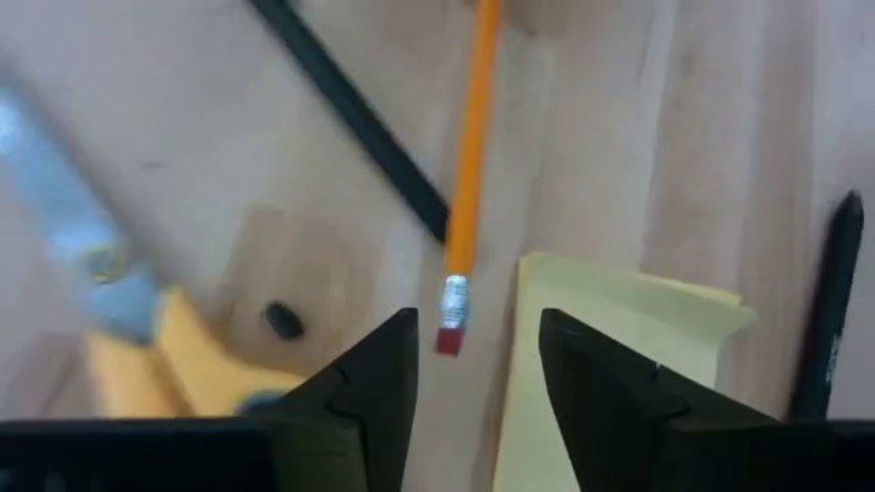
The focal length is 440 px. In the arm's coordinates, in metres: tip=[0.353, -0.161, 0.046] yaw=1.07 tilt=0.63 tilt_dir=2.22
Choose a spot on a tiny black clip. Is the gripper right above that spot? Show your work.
Tiny black clip: at (285, 319)
Going straight down, the gripper lands at: (439, 330)
Gap right in the image ≈ -0.047 m
Gap up in the image ≈ 0.003 m
Image right, in the arm's axes = (cos(yaw), sin(yaw)) = (cos(1.07), sin(1.07)) = (0.480, 0.877)
Image up, in the arm's axes = (-sin(yaw), cos(yaw)) = (-0.877, 0.480)
Move = gap right * image right + gap up * image up = -0.047 * (0.480, 0.877) + 0.003 * (-0.877, 0.480) = (-0.025, -0.040) m
New position = tip + move = (0.353, -0.161) + (-0.025, -0.040) = (0.328, -0.201) m
Length of the move = sqrt((-0.025)^2 + (-0.040)^2) = 0.047 m
Lined up (within 0.02 m)? 0.047 >= 0.02, so no
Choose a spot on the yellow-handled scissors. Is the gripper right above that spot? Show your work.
Yellow-handled scissors: at (179, 340)
Going straight down, the gripper lands at: (439, 330)
Gap right in the image ≈ -0.074 m
Gap up in the image ≈ -0.004 m
Image right, in the arm's axes = (cos(yaw), sin(yaw)) = (cos(1.07), sin(1.07)) = (0.480, 0.877)
Image up, in the arm's axes = (-sin(yaw), cos(yaw)) = (-0.877, 0.480)
Move = gap right * image right + gap up * image up = -0.074 * (0.480, 0.877) + (-0.004) * (-0.877, 0.480) = (-0.032, -0.067) m
New position = tip + move = (0.353, -0.161) + (-0.032, -0.067) = (0.321, -0.228) m
Length of the move = sqrt((-0.032)^2 + (-0.067)^2) = 0.074 m
Lined up (within 0.02 m)? 0.074 >= 0.02, so no
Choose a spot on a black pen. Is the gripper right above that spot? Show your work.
Black pen: at (358, 116)
Going straight down, the gripper lands at: (439, 330)
Gap right in the image ≈ -0.029 m
Gap up in the image ≈ 0.067 m
Image right, in the arm's axes = (cos(yaw), sin(yaw)) = (cos(1.07), sin(1.07)) = (0.480, 0.877)
Image up, in the arm's axes = (-sin(yaw), cos(yaw)) = (-0.877, 0.480)
Move = gap right * image right + gap up * image up = -0.029 * (0.480, 0.877) + 0.067 * (-0.877, 0.480) = (-0.073, 0.007) m
New position = tip + move = (0.353, -0.161) + (-0.073, 0.007) = (0.280, -0.154) m
Length of the move = sqrt((-0.073)^2 + 0.007^2) = 0.073 m
Lined up (within 0.02 m)? 0.073 >= 0.02, so no
